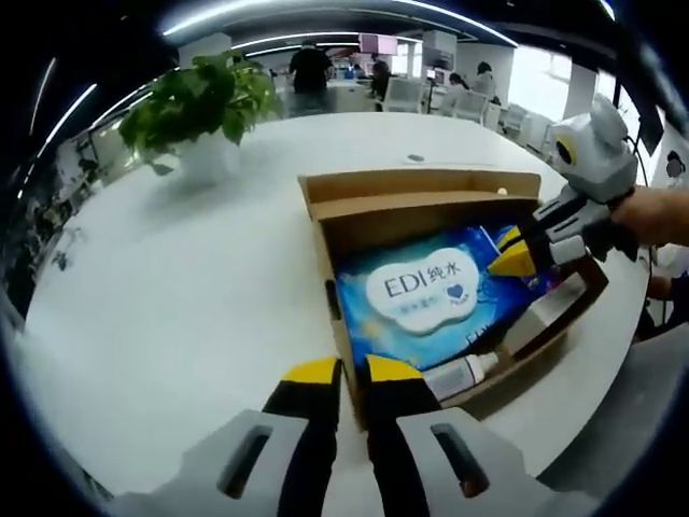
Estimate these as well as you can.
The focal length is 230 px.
Who's farther from the camera here, the spot at (326,201) or the spot at (292,397)? Reply in plain English. Of the spot at (326,201) and the spot at (292,397), the more remote from the camera is the spot at (326,201).
The spot at (380,77) or the spot at (515,322), which one's closer? Reply in plain English. Of the spot at (515,322) and the spot at (380,77), the one in front from the camera's view is the spot at (515,322).
What is the depth separation between the spot at (356,238) and the spot at (233,145), the farther of the two? Roughly is fine. Reply in plain English. Subtracting the depth of the spot at (356,238) from that of the spot at (233,145) gives 20 cm.
How far away from the viewer does the spot at (380,257) sit? Roughly is fine. Reply in plain English. The spot at (380,257) lies at roughly 22 cm from the camera.
